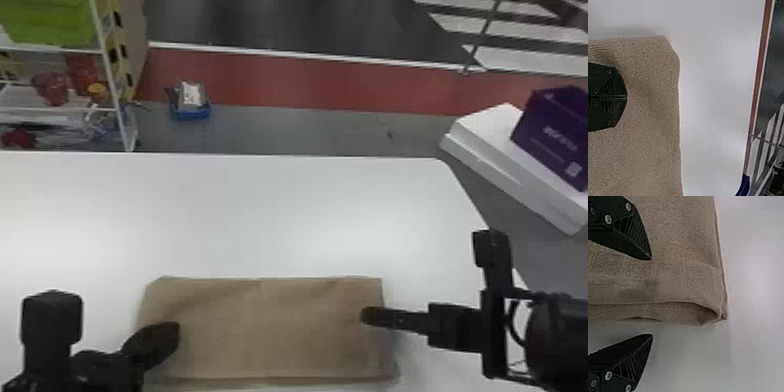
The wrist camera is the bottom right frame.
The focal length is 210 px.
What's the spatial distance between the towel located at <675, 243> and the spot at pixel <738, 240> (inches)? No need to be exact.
4
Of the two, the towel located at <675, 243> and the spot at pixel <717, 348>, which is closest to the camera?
spot at pixel <717, 348>
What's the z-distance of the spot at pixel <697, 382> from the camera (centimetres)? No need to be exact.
20
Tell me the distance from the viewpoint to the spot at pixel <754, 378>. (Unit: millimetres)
210
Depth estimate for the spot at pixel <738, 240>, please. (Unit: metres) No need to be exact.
0.31
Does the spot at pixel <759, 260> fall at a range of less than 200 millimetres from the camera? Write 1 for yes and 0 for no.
0
